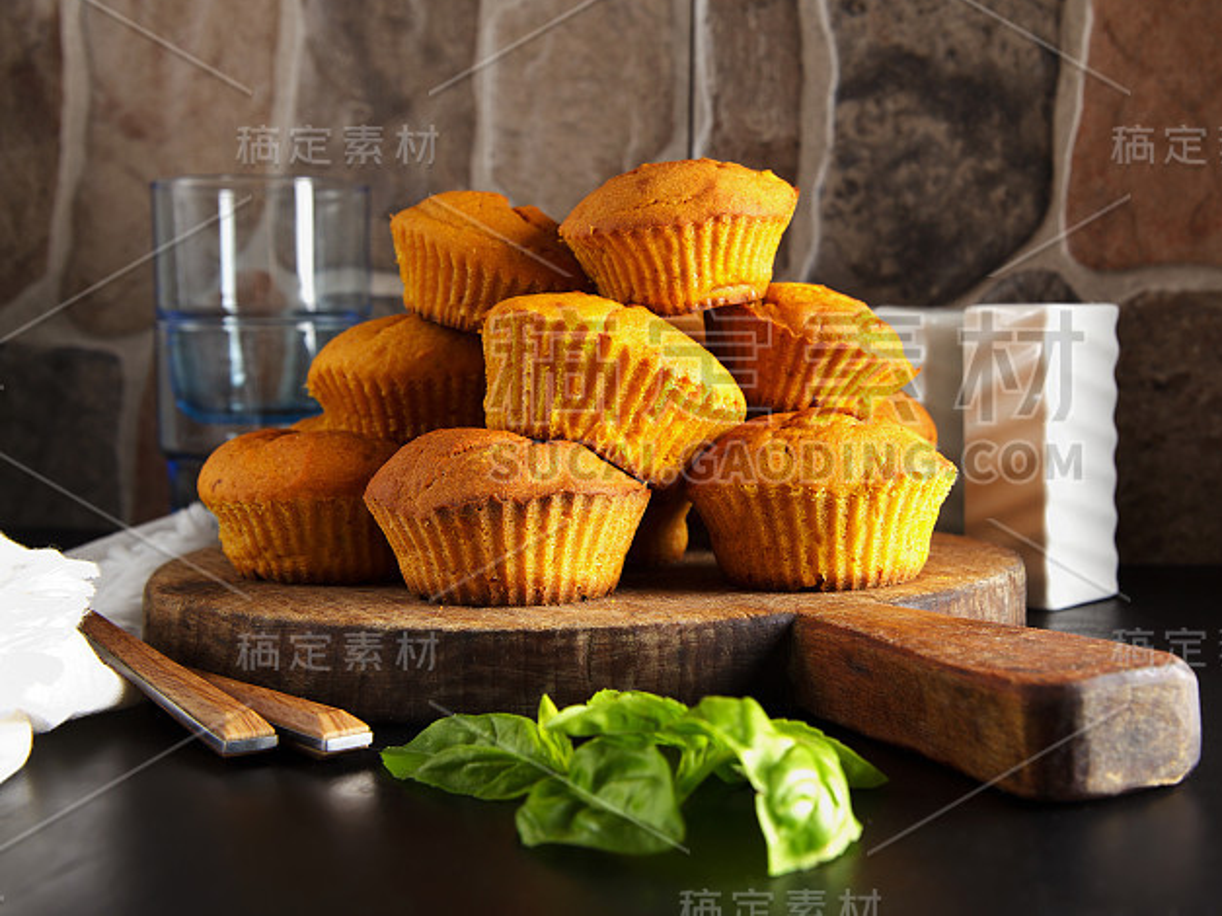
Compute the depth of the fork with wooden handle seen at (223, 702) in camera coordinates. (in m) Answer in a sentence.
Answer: Measured from the camera, the fork with wooden handle seen at (223, 702) is 0.536 m away.
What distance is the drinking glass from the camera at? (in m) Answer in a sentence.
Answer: Seen from the camera, the drinking glass lies at a depth of 0.781 m.
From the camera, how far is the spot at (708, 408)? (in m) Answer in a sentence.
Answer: Looking through the camera, the spot at (708, 408) is about 0.590 m away.
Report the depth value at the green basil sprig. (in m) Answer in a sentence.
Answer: The green basil sprig lies at roughly 0.468 m from the camera.
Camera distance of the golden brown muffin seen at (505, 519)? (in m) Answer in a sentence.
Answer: The golden brown muffin seen at (505, 519) is at a depth of 0.562 m.
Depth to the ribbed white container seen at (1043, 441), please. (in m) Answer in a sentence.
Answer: The distance from the camera to the ribbed white container seen at (1043, 441) is 0.684 m.
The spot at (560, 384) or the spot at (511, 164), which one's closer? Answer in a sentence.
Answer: Between the spot at (511, 164) and the spot at (560, 384), the one closer to the camera is the spot at (560, 384).
